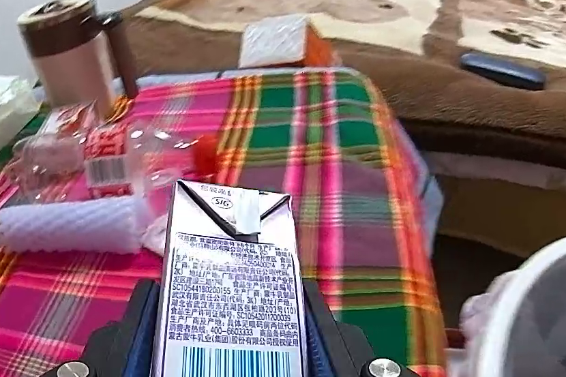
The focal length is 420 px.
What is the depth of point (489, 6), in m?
0.865
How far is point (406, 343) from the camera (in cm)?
18.2
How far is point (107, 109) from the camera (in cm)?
43.9
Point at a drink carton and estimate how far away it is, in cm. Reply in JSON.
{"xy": [232, 315], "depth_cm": 9.8}
